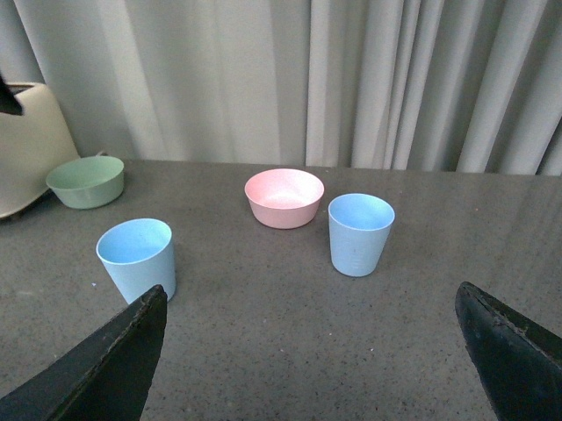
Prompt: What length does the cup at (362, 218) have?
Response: around 103 millimetres

